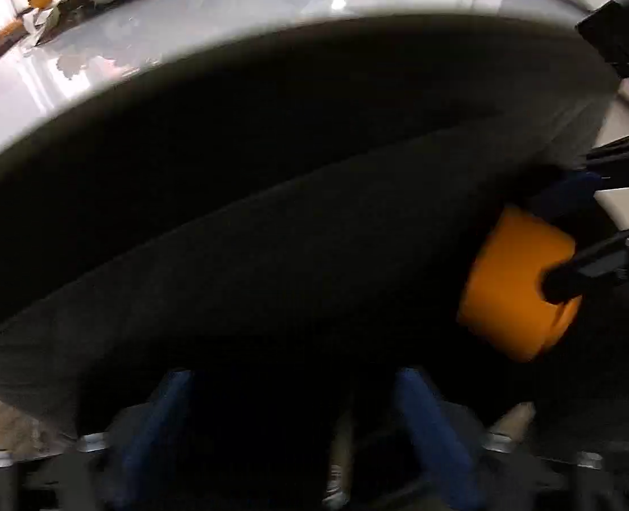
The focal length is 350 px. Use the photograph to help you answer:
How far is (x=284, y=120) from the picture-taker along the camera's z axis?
0.125 metres

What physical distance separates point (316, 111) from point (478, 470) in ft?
0.426

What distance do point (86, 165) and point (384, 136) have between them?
12.4cm

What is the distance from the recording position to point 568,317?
144mm

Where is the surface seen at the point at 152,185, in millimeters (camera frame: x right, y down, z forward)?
(-59, -27, 118)

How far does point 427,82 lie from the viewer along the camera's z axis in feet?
0.452

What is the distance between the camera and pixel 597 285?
107 mm

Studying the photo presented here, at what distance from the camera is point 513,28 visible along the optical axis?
5.09 inches

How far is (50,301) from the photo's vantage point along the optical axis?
129 mm

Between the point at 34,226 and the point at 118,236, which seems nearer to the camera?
the point at 34,226

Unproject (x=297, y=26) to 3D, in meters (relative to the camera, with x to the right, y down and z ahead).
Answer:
(-0.005, -0.080, 0.104)

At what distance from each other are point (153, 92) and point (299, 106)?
0.053 metres

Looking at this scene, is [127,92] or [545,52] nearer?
[127,92]

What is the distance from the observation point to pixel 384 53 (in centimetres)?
11.8

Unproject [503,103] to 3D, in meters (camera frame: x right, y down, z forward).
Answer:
(0.109, -0.090, 0.168)

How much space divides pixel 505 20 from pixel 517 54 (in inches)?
0.89

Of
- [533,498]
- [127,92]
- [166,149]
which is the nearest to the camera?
[533,498]

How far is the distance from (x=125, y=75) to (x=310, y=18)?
6.7cm

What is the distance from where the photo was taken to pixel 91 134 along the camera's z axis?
9.0 centimetres

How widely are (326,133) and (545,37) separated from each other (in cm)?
14.9

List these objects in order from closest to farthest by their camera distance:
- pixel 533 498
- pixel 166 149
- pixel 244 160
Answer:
pixel 533 498 < pixel 166 149 < pixel 244 160

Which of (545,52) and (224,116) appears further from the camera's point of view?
(545,52)

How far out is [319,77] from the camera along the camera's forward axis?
0.116m
